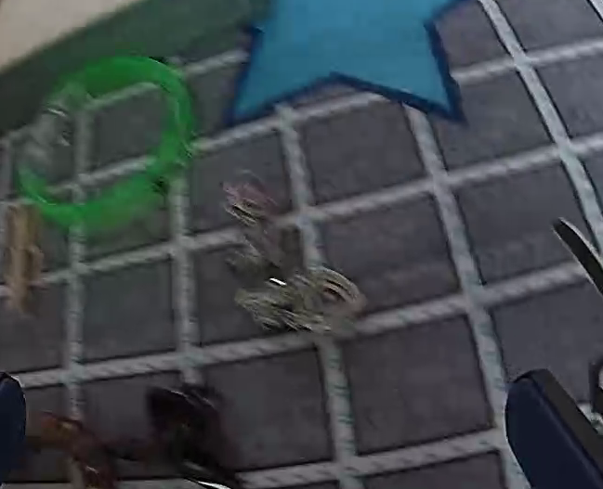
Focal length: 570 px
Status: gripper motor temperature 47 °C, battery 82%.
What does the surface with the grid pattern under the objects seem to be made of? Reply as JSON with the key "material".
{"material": "fabric"}
What's the camera depth reading for pixel column 297, row 116? No need to be exact.
20 cm
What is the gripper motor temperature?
47 °C
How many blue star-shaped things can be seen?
There is one blue star-shaped thing.
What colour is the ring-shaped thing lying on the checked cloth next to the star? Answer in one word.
Green
